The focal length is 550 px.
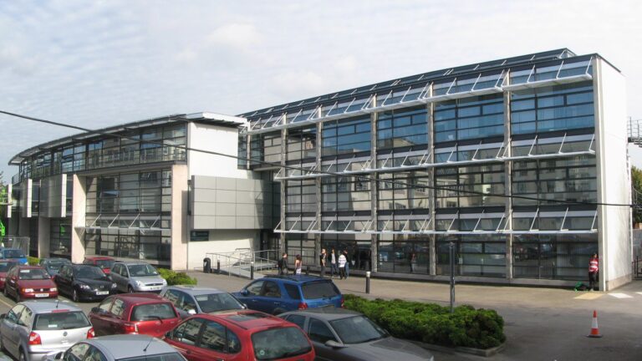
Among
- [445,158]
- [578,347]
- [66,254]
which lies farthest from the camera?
[66,254]

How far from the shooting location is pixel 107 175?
148 feet

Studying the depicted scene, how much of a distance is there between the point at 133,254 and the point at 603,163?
3361 centimetres

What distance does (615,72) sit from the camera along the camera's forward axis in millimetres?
27859

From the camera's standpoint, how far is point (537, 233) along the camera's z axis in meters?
26.2

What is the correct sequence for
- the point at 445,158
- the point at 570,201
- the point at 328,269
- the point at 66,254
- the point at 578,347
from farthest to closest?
the point at 66,254
the point at 328,269
the point at 445,158
the point at 570,201
the point at 578,347

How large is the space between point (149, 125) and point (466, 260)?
2516cm

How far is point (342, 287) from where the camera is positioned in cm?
2856

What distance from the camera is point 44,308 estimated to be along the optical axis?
12906 mm

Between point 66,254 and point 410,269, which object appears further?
point 66,254

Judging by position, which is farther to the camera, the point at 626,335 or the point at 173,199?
the point at 173,199

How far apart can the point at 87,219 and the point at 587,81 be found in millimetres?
39177

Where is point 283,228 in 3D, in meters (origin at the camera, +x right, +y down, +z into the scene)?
(-2.62, 3.39, 38.66)

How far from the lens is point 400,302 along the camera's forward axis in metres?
17.9

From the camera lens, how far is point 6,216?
63.3 meters

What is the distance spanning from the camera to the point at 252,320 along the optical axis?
10055 millimetres

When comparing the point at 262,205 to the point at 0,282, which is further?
the point at 262,205

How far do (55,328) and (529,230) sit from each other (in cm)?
2164

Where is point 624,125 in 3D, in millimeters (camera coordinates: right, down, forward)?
(15879, -2861, 28656)

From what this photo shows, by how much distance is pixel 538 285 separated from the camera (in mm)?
26688

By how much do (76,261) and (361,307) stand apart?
120ft

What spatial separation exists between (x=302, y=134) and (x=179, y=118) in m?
8.85

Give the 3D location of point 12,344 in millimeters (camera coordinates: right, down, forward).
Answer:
(-7311, 3899, 13016)
